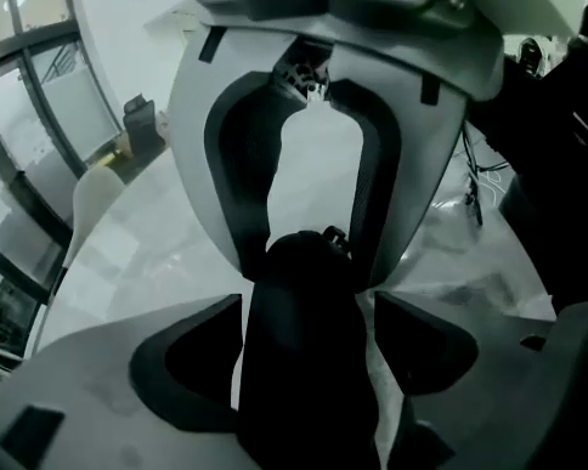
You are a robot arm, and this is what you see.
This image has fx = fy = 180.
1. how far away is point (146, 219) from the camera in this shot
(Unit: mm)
257 millimetres.
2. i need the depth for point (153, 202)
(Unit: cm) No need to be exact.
That's 28 centimetres.
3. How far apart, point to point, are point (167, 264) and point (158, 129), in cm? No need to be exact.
Roughly 302 centimetres.
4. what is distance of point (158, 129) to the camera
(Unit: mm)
The depth is 2073 millimetres.
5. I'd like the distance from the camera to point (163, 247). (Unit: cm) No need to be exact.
Its depth is about 21 centimetres.
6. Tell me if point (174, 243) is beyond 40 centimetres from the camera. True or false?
false
